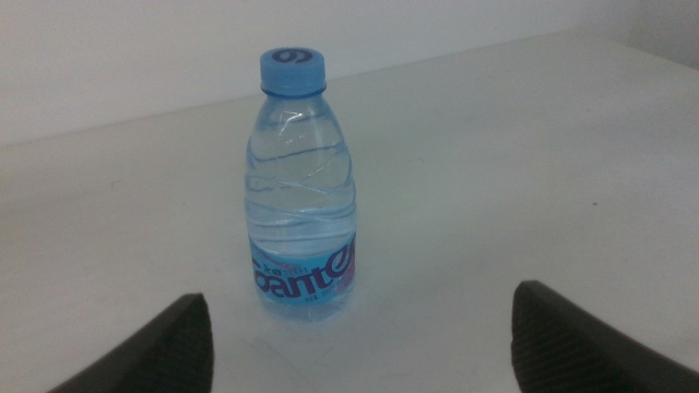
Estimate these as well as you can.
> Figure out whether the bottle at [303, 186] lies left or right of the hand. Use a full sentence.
To reach the bottle at [303, 186], the hand has to go left.
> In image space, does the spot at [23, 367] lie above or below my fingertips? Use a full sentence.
The spot at [23, 367] appears below the fingertips in the photo.
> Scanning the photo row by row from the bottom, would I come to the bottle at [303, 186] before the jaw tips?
No.
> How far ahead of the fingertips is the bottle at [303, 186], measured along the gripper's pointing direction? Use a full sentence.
The along-axis distance from the fingertips to the bottle at [303, 186] works out to 14.1 cm.
